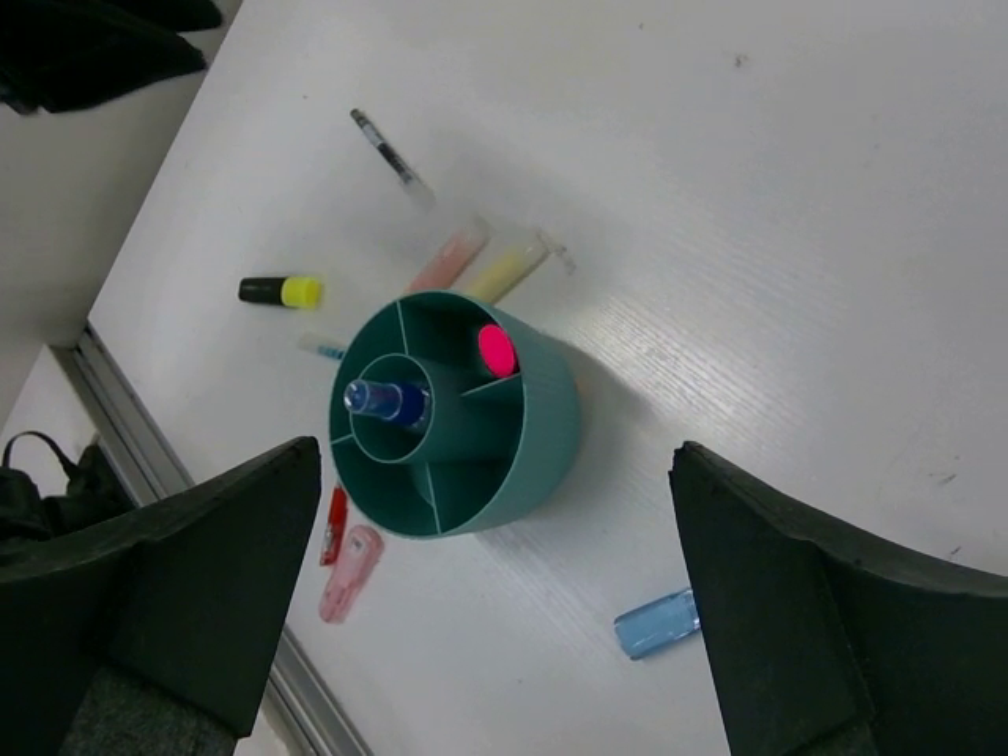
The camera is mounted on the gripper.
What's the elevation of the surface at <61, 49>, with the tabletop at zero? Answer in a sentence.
It's 26cm up.
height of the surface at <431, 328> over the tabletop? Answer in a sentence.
It's 7cm up.
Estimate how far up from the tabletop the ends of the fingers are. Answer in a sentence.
The tips are 26cm up.
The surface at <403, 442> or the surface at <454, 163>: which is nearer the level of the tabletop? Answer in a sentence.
The surface at <454, 163> is lower.
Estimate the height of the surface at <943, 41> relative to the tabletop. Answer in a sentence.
Its height is 0cm.
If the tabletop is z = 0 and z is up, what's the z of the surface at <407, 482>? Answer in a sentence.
It's 4cm up.
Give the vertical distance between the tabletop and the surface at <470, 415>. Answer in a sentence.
It's 9cm up.
